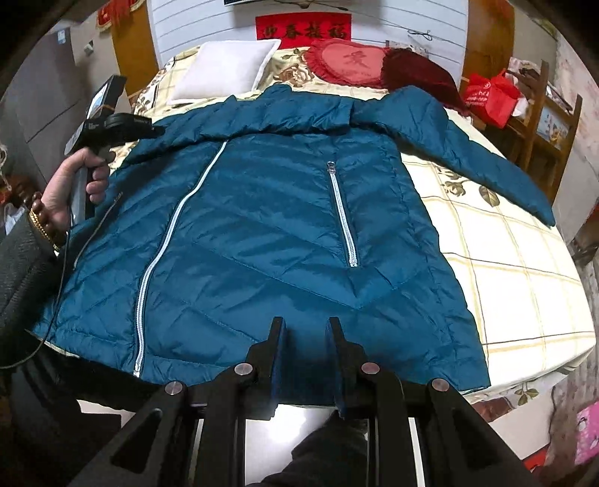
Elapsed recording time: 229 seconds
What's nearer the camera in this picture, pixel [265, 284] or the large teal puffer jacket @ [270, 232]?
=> Pretty sure it's pixel [265, 284].
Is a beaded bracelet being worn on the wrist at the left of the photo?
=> Yes, it is.
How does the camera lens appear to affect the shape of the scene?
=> It shows wide-angle distortion.
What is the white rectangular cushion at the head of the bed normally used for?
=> It is normally used to support the head while resting or sleeping.
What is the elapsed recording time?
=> 229 seconds.
